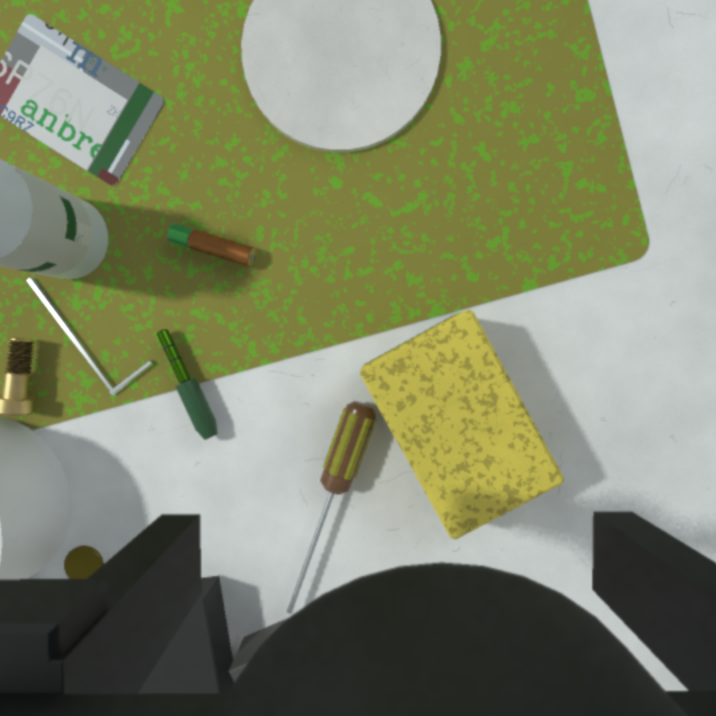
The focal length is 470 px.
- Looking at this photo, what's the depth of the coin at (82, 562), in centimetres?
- 25.8 cm.
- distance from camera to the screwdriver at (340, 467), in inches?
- 9.3 in.
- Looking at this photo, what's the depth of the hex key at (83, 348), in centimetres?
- 25.3 cm.
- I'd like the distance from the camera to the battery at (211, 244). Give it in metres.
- 0.241 m.
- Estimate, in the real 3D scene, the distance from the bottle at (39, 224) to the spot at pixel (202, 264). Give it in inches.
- 2.9 in.
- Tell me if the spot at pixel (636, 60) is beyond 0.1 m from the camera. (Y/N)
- Y.
